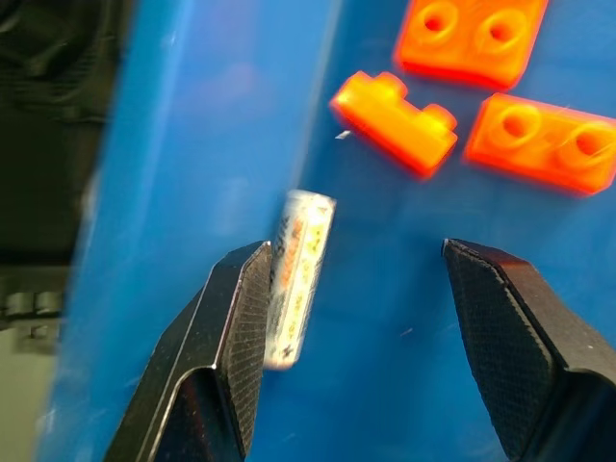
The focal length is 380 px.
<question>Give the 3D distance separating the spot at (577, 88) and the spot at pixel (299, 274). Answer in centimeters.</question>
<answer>9.0</answer>
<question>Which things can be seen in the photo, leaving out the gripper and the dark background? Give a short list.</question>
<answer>three orange toy bricks, a pale stick-like object, a blue tray</answer>
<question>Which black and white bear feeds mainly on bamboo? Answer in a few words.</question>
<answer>the giant panda</answer>
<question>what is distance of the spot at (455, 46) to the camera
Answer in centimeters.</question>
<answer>10.0</answer>
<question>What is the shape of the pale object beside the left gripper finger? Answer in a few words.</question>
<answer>long and narrow</answer>
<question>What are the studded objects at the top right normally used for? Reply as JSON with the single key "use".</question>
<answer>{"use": "building toy models"}</answer>
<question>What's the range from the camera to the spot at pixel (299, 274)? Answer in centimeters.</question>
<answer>10.9</answer>
